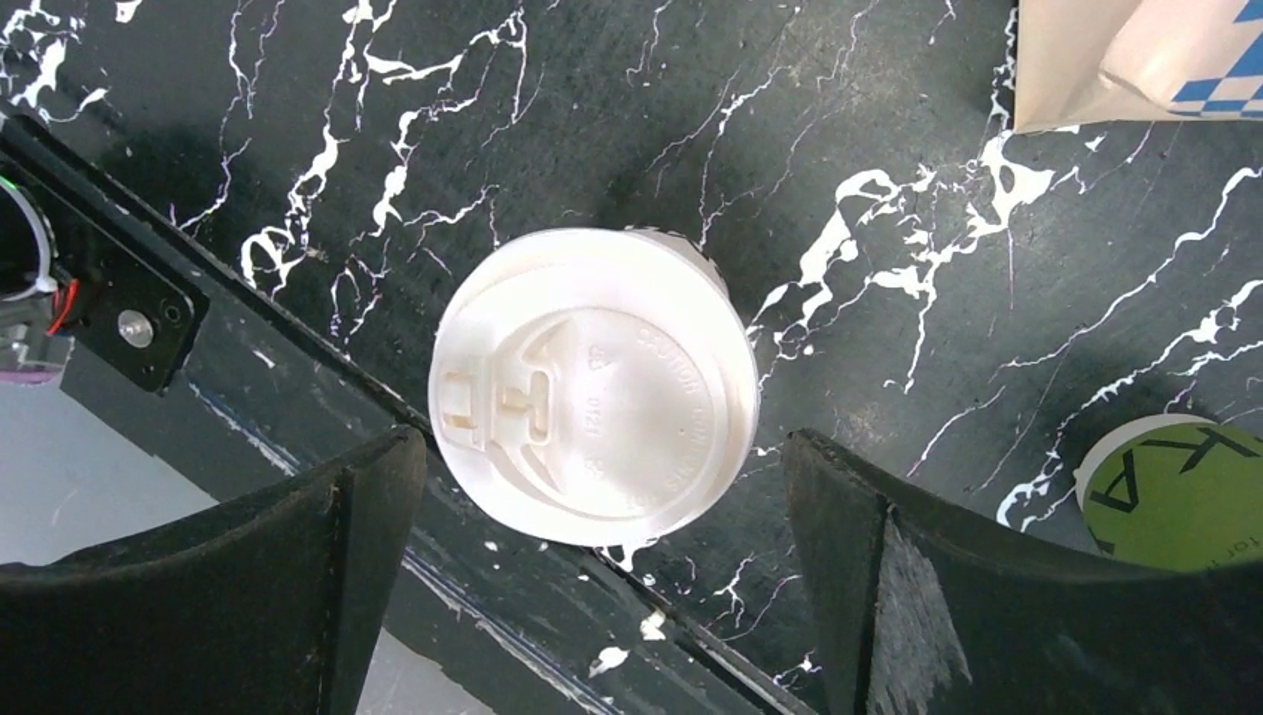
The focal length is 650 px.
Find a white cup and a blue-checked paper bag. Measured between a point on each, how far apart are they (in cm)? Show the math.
White cup: at (593, 376), depth ≈ 16.1 cm
Blue-checked paper bag: at (1150, 60), depth ≈ 14.3 cm
Difference across the image ≈ 14.4 cm
Depth difference = 16.1 − 14.3 = 1.8 cm
Distance = √(difference across the image² + depth difference²) = √(14.4² + 1.8²) = 14.5 cm
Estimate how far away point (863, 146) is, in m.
0.239
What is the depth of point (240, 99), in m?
0.282
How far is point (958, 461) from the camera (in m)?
0.272
